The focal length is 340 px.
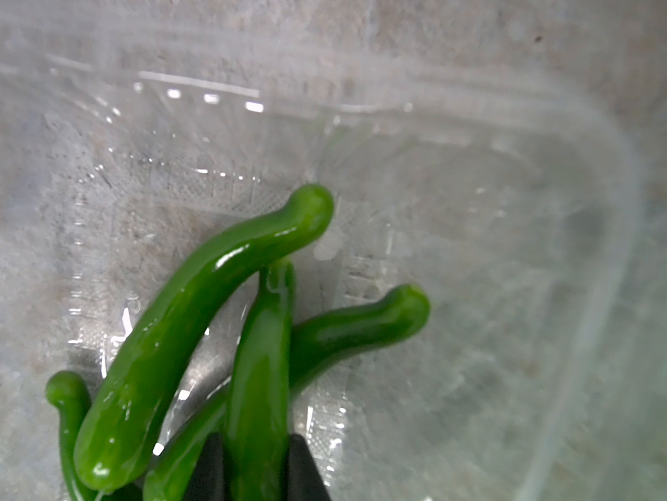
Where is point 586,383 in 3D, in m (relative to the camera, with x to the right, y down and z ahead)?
(0.080, 0.041, 0.128)

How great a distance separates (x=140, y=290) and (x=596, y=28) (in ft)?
0.492

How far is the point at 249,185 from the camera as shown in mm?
102

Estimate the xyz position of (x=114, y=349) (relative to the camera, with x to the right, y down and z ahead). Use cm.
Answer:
(-7.5, 3.2, 10.4)

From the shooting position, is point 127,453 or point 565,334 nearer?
point 127,453

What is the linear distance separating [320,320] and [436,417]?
2.19 inches

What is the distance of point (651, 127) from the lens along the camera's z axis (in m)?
0.116

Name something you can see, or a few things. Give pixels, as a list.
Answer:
- clear plastic punnet tray (587, 270)

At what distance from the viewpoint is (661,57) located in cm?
11.3

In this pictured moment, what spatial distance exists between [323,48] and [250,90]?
0.077ft

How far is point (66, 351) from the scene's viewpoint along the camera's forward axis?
4.00 inches

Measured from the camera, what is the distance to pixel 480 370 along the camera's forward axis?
122mm

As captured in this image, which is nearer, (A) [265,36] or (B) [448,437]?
(A) [265,36]

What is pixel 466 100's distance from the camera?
10.7cm

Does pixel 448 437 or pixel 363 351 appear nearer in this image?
pixel 363 351

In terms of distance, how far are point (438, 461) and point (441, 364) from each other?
3.4 centimetres

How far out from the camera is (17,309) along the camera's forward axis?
9.7cm

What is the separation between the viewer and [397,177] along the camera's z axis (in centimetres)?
10.8
